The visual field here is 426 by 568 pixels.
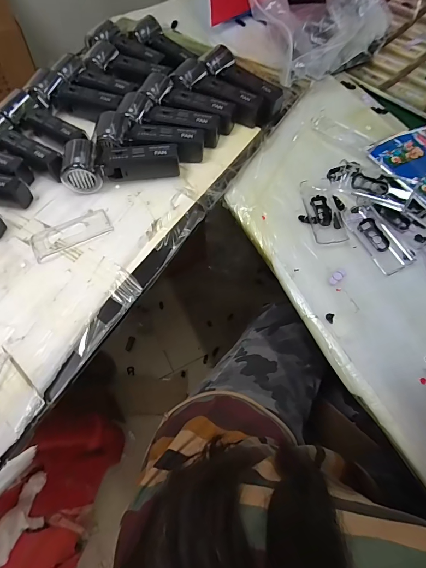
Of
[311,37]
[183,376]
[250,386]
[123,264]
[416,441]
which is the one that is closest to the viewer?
[416,441]

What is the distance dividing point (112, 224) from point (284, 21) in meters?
0.484

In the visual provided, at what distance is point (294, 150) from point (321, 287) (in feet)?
0.806

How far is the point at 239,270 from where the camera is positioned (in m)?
1.228

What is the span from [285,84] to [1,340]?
0.601 m

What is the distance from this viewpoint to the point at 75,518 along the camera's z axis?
0.744 m

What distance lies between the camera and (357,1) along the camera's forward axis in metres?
0.516

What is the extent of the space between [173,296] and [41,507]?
0.743m

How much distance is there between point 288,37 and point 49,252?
21.18 inches

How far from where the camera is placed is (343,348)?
398 millimetres

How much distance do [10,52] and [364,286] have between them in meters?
1.459

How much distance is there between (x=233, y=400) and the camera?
1.660 ft

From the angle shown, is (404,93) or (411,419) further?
(404,93)

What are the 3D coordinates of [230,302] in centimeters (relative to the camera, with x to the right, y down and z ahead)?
(6.3, 6.8, 121.2)

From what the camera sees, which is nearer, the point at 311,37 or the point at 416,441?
the point at 416,441

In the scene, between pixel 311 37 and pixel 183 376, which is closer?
pixel 311 37

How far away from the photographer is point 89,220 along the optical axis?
1.507 ft

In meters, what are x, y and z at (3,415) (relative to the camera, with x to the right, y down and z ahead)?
(-0.221, 0.139, 0.347)

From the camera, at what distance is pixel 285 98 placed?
584 mm

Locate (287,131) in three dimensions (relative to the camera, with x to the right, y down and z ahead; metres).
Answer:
(0.123, -0.256, 0.546)

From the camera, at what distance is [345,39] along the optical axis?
522 mm

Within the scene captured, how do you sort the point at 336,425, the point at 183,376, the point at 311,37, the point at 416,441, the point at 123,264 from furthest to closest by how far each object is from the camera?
the point at 183,376 > the point at 336,425 > the point at 311,37 > the point at 123,264 > the point at 416,441

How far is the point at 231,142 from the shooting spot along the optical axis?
53.7 cm
